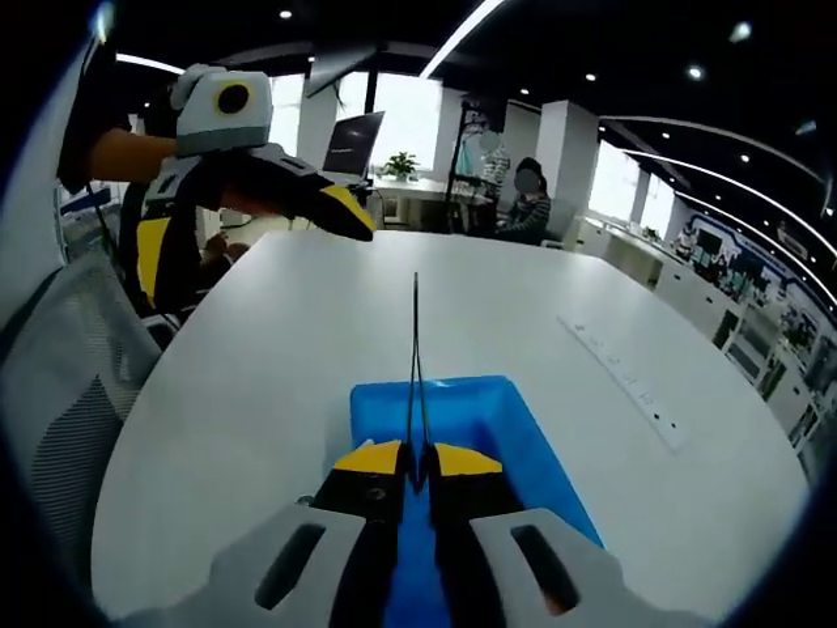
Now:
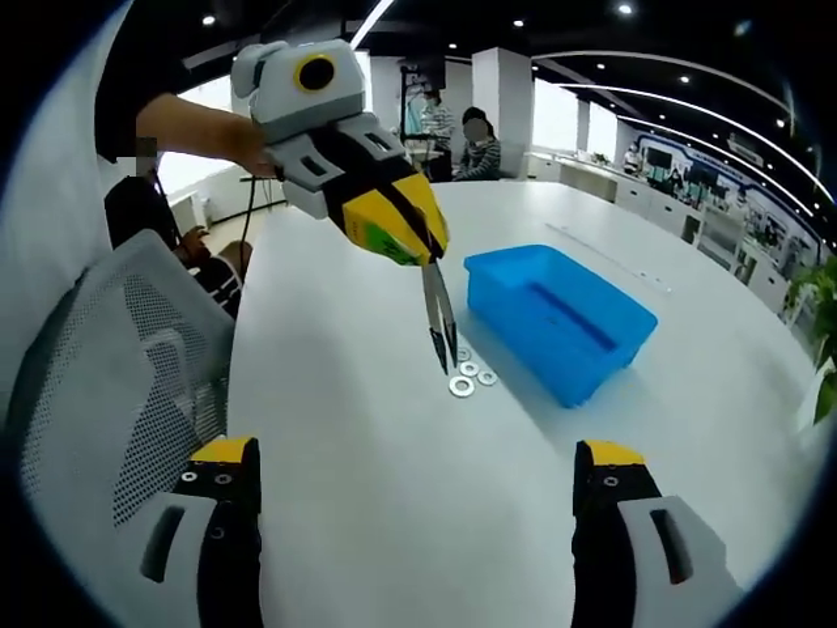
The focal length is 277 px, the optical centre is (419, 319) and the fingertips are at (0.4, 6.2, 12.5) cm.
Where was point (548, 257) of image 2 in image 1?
[501, 395]
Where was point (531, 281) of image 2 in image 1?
[476, 420]
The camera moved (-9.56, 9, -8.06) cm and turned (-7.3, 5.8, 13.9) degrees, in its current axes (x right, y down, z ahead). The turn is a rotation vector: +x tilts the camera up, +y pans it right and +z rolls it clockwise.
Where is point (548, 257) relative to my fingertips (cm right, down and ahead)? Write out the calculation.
Match in image 1: (501, 395)
Lens distortion: too large to triangulate
Estimated depth ~ 29.3 cm
Right of the camera ~ 15.1 cm
Down from the camera ~ -7.3 cm
From the fingertips = (right, down, depth) - fingertips = (15.1, -7.3, 29.3) - (0.4, 6.2, 12.5) = (14.7, -13.5, 16.8) cm
Between the fingers? no
